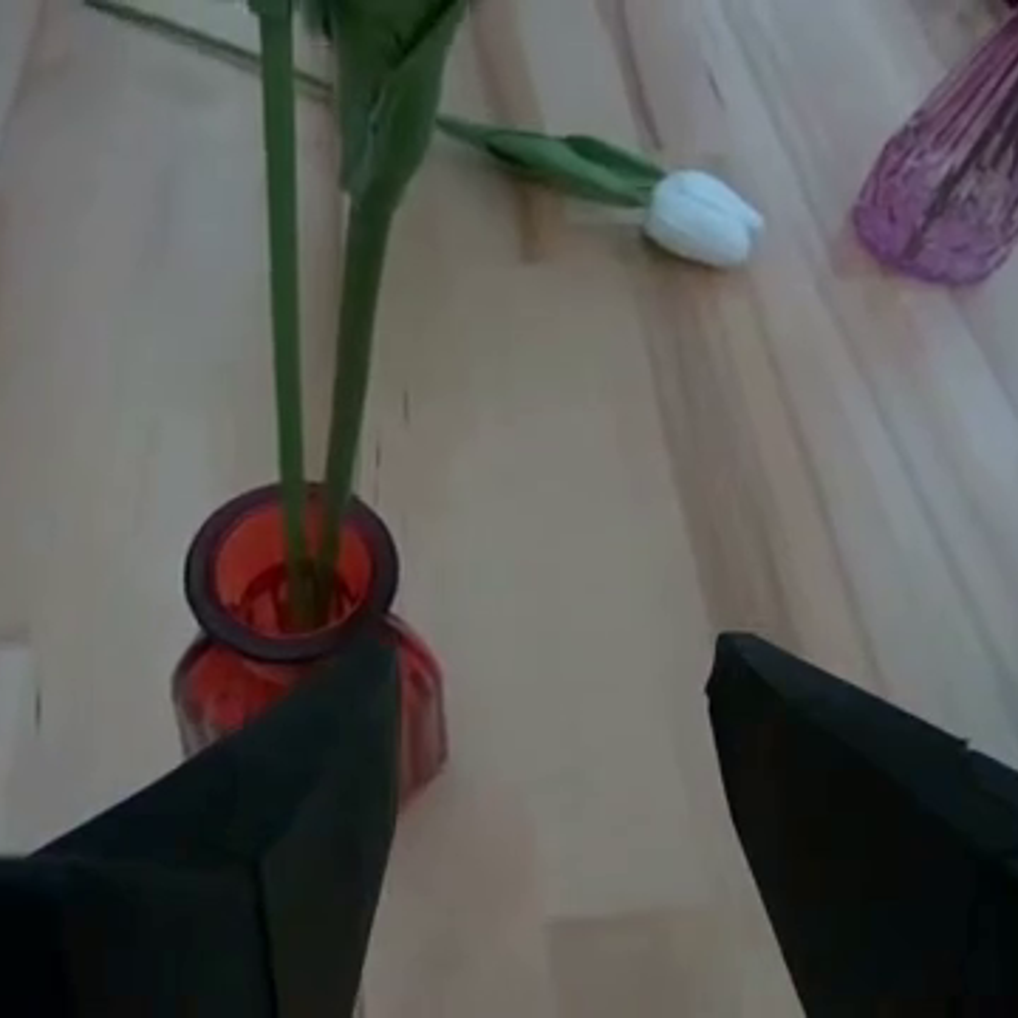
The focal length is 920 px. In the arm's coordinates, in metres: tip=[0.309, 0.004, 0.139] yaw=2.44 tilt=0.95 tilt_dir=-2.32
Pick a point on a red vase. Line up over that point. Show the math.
Red vase: pixel (253, 654)
Spot straight below the gripper: (475, 912)
Error right in the image ≈ -0.046 m
Error up in the image ≈ 0.022 m
Image right, in the arm's axes = (cos(yaw), sin(yaw)) = (cos(2.44), sin(2.44)) = (-0.764, 0.645)
Image up, in the arm's axes = (-sin(yaw), cos(yaw)) = (-0.645, -0.764)
Move = error right × image right + error up × image up = -0.046 × (-0.764, 0.645) + 0.022 × (-0.645, -0.764) = (0.021, -0.046) m
Goal = tip + move = (0.309, 0.004) + (0.021, -0.046) = (0.330, -0.042) m
Length of the move = √(0.021² + (-0.046)²) = 0.051 m
Lined up already (within 0.02 m)? 0.051 ≥ 0.02, so no
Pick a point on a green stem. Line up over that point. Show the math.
Green stem: pixel (303, 595)
Spot straight below the gripper: (475, 912)
Error right in the image ≈ -0.038 m
Error up in the image ≈ 0.034 m
Image right, in the arm's axes = (cos(yaw), sin(yaw)) = (cos(2.44), sin(2.44)) = (-0.764, 0.645)
Image up, in the arm's axes = (-sin(yaw), cos(yaw)) = (-0.645, -0.764)
Move = error right × image right + error up × image up = -0.038 × (-0.764, 0.645) + 0.034 × (-0.645, -0.764) = (0.007, -0.050) m
Goal = tip + move = (0.309, 0.004) + (0.007, -0.050) = (0.316, -0.046) m
Length of the move = √(0.007² + (-0.050)²) = 0.050 m
Lined up already (within 0.02 m)? 0.050 ≥ 0.02, so no
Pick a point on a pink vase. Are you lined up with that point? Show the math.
Pink vase: pixel (957, 188)
Spot straight below the gripper: (475, 912)
Error right in the image ≈ 0.185 m
Error up in the image ≈ 0.263 m
Image right, in the arm's axes = (cos(yaw), sin(yaw)) = (cos(2.44), sin(2.44)) = (-0.764, 0.645)
Image up, in the arm's axes = (-sin(yaw), cos(yaw)) = (-0.645, -0.764)
Move = error right × image right + error up × image up = 0.185 × (-0.764, 0.645) + 0.263 × (-0.645, -0.764) = (-0.311, -0.082) m
Goal = tip + move = (0.309, 0.004) + (-0.311, -0.082) = (-0.002, -0.078) m
Length of the move = √((-0.311)² + (-0.082)²) = 0.322 m
Lined up (within 0.02 m)? 0.322 ≥ 0.02, so no
